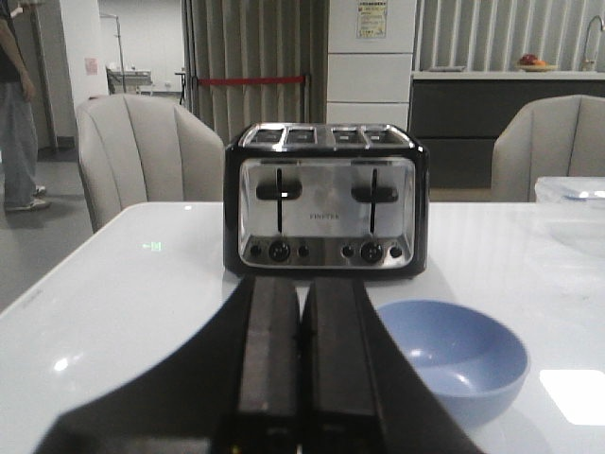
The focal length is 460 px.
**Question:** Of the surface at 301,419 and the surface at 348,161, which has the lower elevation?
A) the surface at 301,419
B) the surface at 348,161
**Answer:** B)

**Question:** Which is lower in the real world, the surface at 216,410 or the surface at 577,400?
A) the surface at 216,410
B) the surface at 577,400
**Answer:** B)

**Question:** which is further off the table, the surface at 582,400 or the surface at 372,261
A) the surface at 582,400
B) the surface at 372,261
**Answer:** B)

